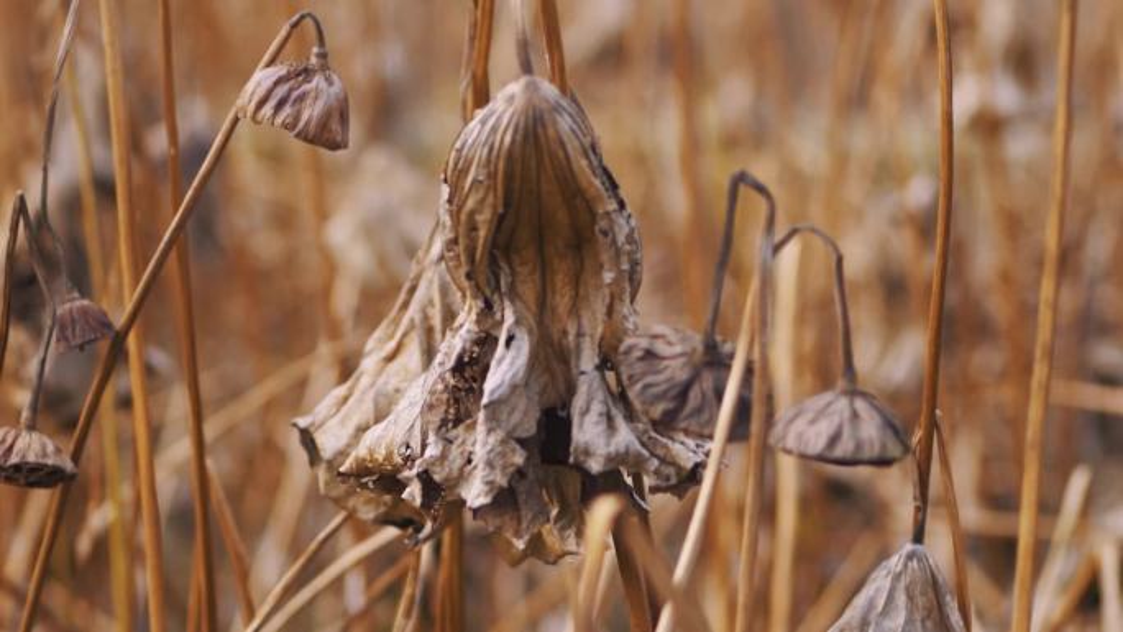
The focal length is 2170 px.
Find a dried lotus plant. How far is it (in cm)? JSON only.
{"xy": [511, 345], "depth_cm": 111.2}
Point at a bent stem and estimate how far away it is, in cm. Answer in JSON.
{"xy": [838, 296], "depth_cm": 129.7}
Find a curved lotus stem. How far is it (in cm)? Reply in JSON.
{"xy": [728, 245], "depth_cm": 126.2}
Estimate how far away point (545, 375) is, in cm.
112.2
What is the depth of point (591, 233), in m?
1.113
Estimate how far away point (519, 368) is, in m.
1.103
